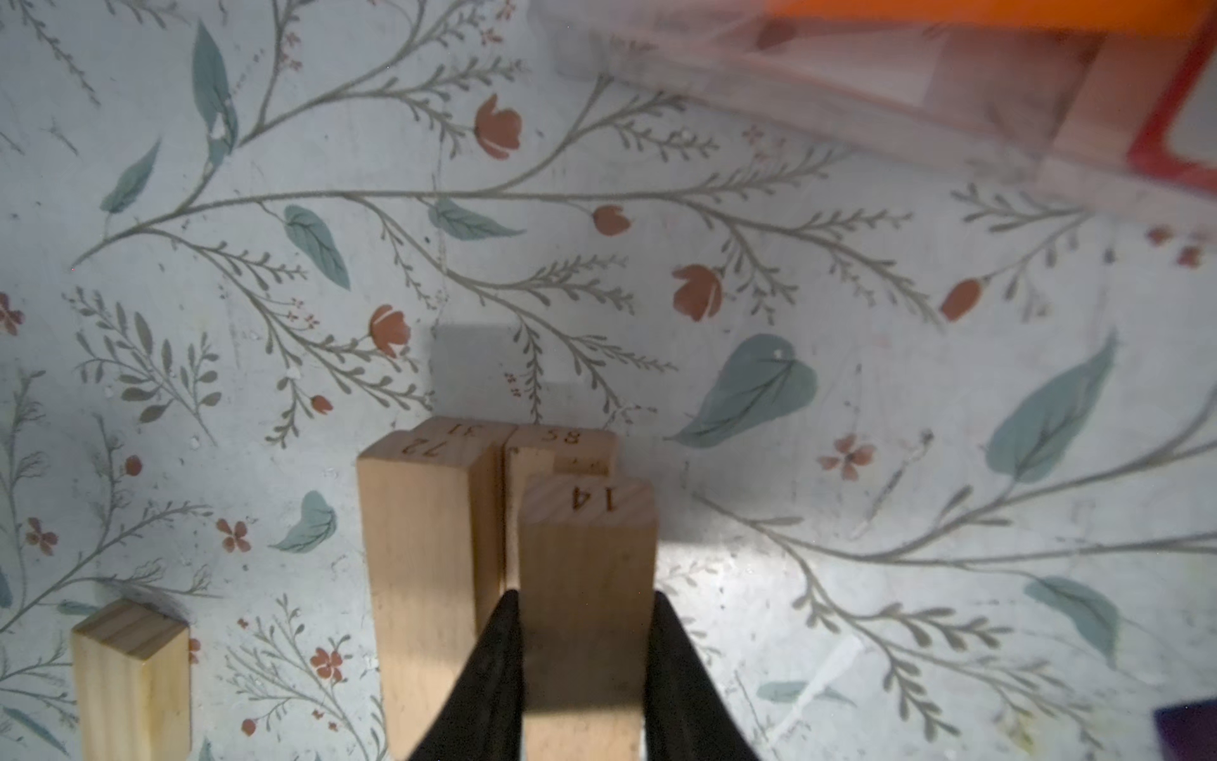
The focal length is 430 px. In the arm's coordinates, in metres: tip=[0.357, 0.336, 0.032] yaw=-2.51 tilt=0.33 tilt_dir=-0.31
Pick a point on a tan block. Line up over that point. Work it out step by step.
Tan block: at (587, 560)
Going straight down, the gripper lands at: (582, 614)
Gap right in the picture ~ 0.004 m
Gap up in the picture ~ 0.023 m
Picture right, in the arm's axes = (cos(yaw), sin(yaw)) = (cos(-2.51), sin(-2.51)) = (-0.807, -0.590)
Picture up, in the arm's axes = (-sin(yaw), cos(yaw)) = (0.590, -0.807)
Move = gap right * picture right + gap up * picture up = 0.004 * (-0.807, -0.590) + 0.023 * (0.590, -0.807) = (0.010, -0.021) m
New position = tip + move = (0.357, 0.336) + (0.010, -0.021) = (0.367, 0.315) m
Distance to move = sqrt(0.010**2 + (-0.021)**2) = 0.023 m
Lined up before the move (within 0.02 m)? 0.023 >= 0.02, so no
